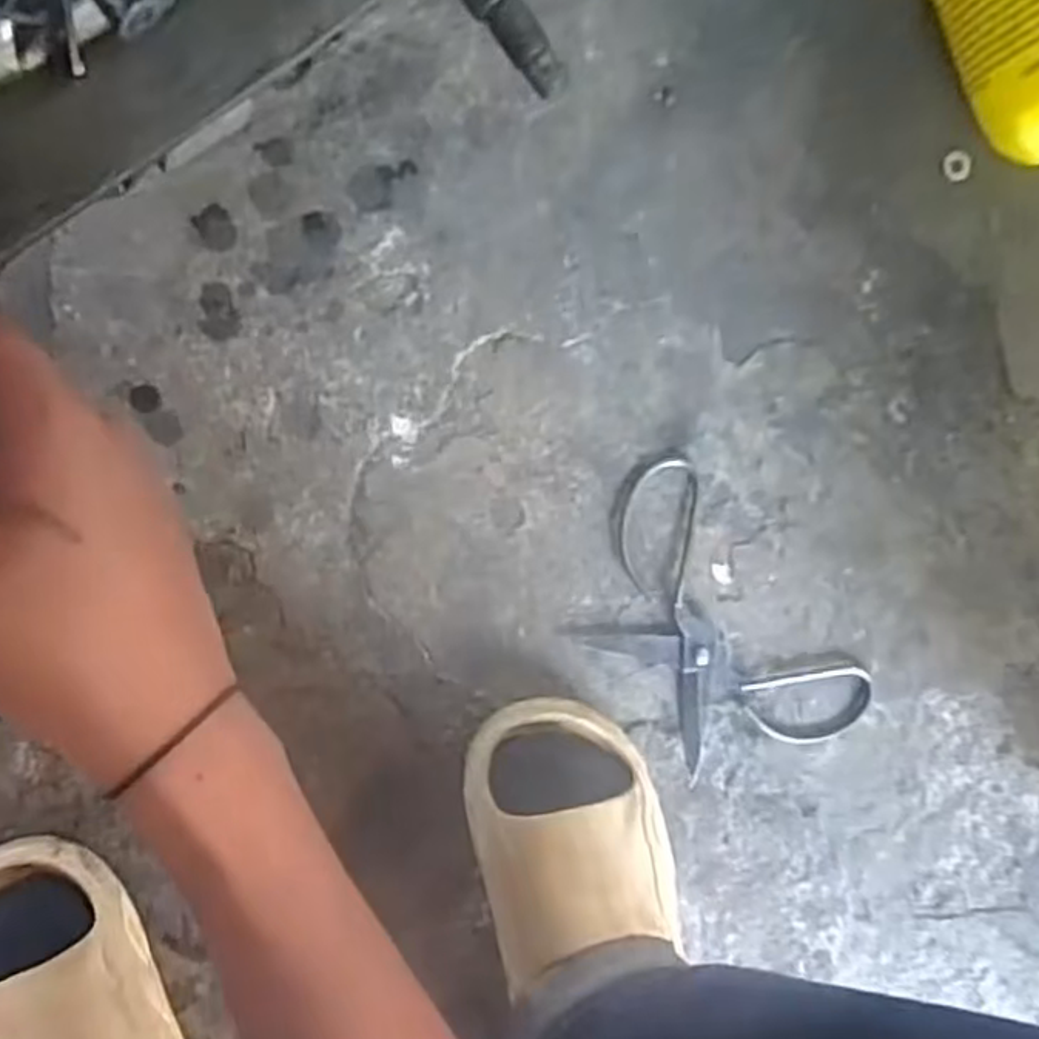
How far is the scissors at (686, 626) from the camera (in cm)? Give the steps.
Edges: (627, 474), (845, 733)
Real size parallel to the image plane ≈ 20.5 cm
Apparent size = √((845 - 627)² + (733 - 474)²) = 339 px
Focal length ≈ 950 px
Distance = focal length × real size / apparent size = 950 × 20.5 / 339 = 57.4 cm
